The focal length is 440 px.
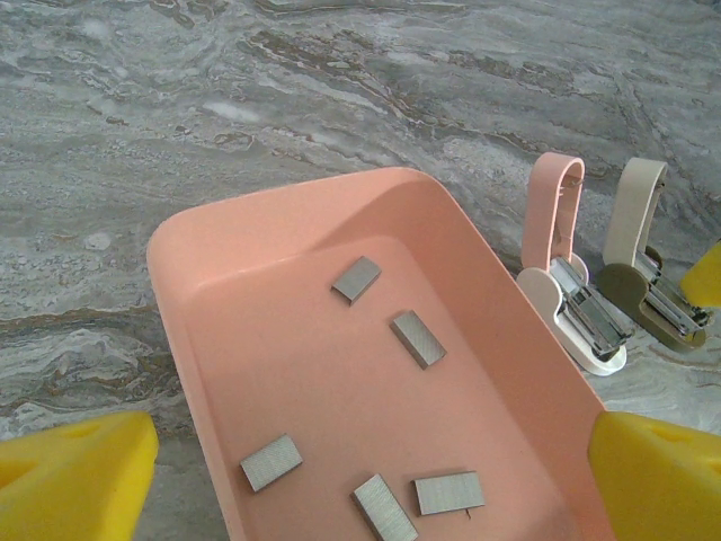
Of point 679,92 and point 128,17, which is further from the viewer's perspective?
point 679,92

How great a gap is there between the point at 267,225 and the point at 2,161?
0.139 m

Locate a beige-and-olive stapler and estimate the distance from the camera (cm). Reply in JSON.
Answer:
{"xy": [637, 242], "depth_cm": 22.7}

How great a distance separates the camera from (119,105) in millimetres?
250

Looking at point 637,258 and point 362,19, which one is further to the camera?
point 362,19

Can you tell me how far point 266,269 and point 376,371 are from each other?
70 mm

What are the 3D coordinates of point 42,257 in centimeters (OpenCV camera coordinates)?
(-14.1, -0.6, 19.0)

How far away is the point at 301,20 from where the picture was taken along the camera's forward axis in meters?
0.342

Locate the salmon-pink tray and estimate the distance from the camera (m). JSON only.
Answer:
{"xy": [259, 225], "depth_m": 0.189}

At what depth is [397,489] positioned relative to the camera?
16.9cm

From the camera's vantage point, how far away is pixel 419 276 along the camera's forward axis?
0.745ft

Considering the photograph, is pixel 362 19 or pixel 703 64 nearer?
pixel 362 19

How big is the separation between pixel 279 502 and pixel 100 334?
0.098 metres

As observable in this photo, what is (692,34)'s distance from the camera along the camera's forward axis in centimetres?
51.9

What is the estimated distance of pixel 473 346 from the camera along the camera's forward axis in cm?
20.9

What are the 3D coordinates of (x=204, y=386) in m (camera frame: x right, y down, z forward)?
(-0.064, 0.045, 0.173)

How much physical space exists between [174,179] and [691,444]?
23.3 centimetres

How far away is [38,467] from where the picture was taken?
68 mm

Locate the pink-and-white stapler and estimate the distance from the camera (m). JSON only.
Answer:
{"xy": [554, 242], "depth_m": 0.222}

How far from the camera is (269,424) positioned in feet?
0.563
